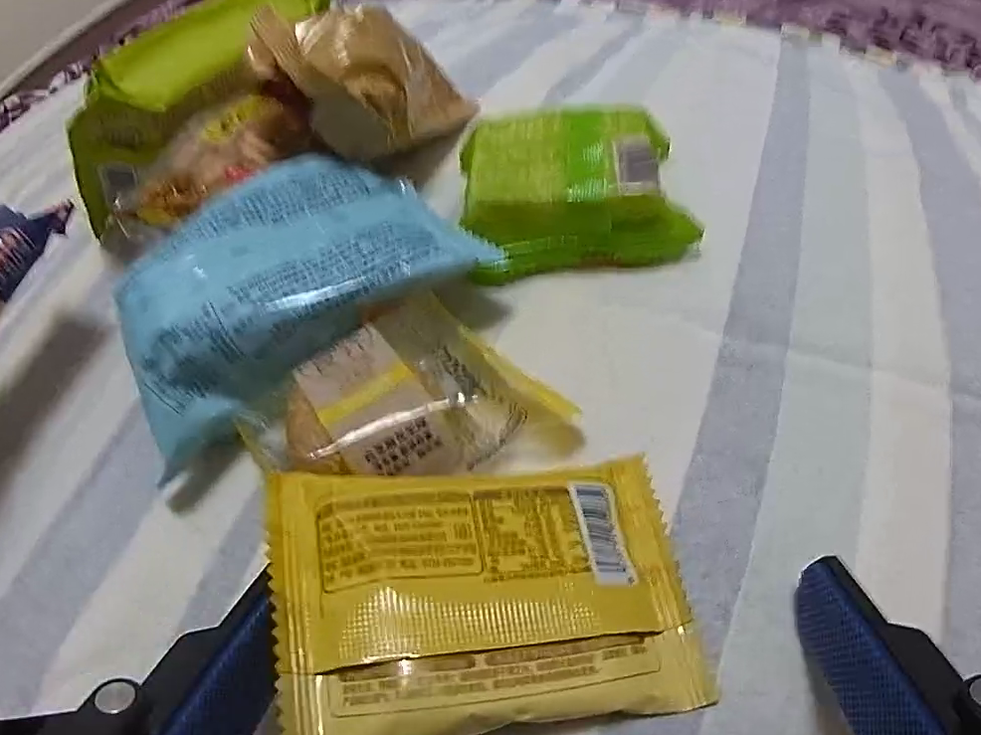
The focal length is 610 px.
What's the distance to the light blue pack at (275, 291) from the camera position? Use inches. The depth is 5.3 in.
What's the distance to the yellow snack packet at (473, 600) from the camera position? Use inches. The depth is 4.0 in.
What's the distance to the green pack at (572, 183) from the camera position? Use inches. The depth is 6.4 in.
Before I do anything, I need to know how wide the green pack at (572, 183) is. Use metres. About 0.055 m.
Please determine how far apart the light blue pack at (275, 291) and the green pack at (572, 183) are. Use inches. Approximately 3.3 in.
